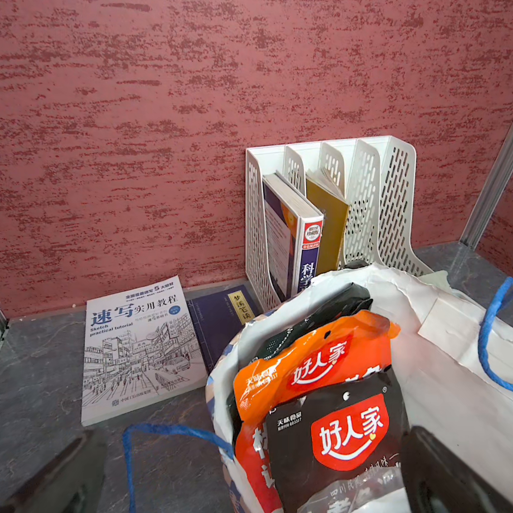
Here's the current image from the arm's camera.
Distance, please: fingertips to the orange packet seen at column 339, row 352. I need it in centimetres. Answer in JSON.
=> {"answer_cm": 22.4}
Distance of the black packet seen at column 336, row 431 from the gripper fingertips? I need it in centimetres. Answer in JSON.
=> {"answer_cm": 23.4}
